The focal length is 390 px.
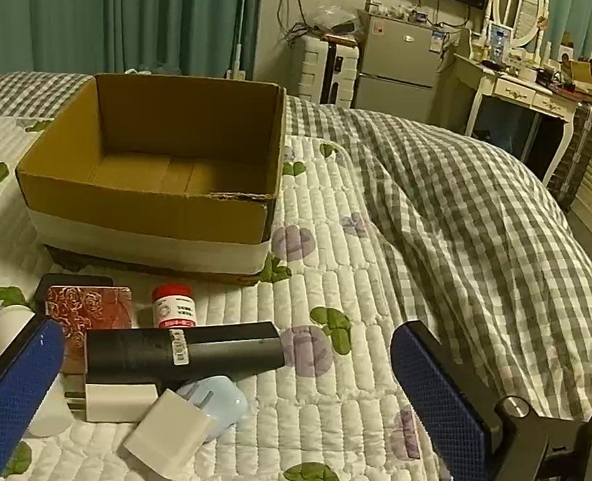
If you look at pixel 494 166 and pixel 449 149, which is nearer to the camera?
pixel 494 166

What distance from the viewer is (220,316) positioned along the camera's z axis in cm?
33.7

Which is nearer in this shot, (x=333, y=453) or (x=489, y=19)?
(x=333, y=453)

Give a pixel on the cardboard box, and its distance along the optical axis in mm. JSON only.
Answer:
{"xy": [160, 218], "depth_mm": 286}

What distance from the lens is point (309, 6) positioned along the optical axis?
190.4 cm

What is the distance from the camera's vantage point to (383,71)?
175.7cm

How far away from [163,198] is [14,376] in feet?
0.706

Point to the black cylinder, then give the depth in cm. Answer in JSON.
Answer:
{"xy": [185, 349], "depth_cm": 26.3}

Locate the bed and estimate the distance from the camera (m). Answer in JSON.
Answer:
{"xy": [453, 186], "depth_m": 0.415}

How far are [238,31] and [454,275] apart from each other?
215.1 cm

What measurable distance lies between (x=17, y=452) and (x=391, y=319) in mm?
303

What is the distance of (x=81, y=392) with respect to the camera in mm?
237

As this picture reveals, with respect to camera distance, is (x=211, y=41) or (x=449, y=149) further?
(x=211, y=41)

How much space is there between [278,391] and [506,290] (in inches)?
8.25

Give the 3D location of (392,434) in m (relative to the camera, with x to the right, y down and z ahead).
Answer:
(0.075, 0.141, 0.257)

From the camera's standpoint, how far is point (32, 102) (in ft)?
1.645

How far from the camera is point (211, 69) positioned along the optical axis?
2.162 metres

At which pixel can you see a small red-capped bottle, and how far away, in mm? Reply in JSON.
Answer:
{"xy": [174, 305], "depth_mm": 303}

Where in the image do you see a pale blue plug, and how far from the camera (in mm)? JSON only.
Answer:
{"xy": [223, 406], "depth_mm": 255}

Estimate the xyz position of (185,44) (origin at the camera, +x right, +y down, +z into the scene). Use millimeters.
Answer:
(-625, -1149, 2041)

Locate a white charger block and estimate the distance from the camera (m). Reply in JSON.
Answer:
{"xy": [169, 435], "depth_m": 0.224}

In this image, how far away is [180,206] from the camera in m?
0.278

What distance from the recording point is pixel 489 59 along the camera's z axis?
69.11 inches
